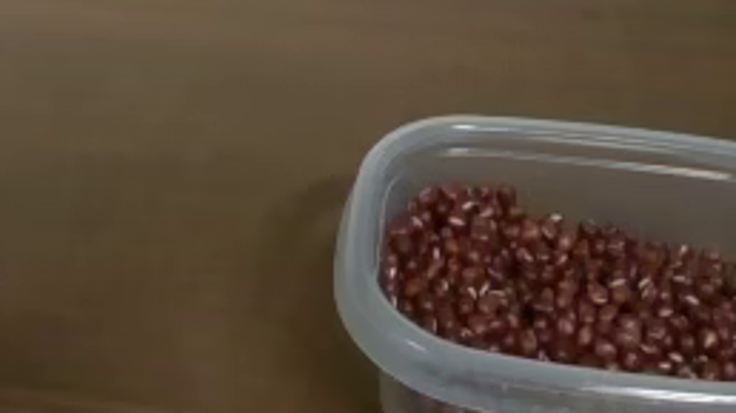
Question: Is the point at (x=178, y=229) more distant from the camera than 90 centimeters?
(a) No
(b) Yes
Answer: a

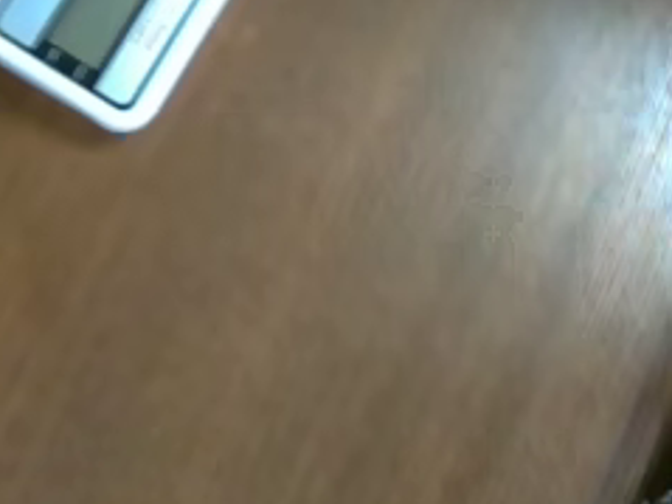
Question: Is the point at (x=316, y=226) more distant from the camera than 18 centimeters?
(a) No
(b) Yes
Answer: b

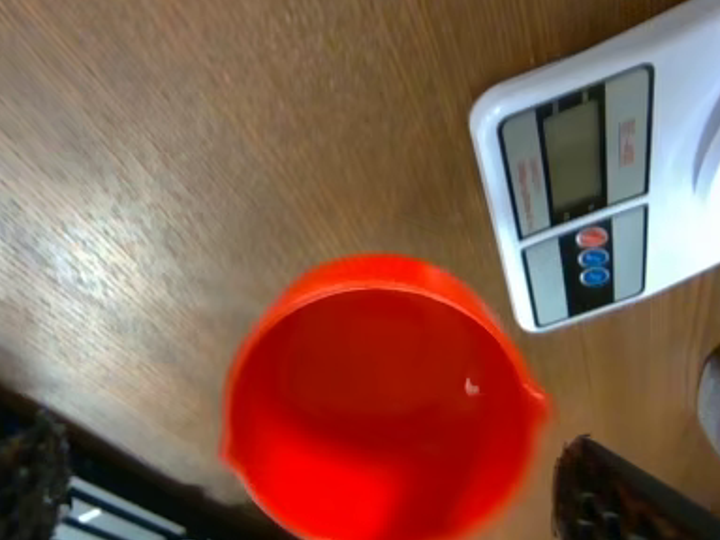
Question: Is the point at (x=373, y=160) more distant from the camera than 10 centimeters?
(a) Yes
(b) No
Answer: a

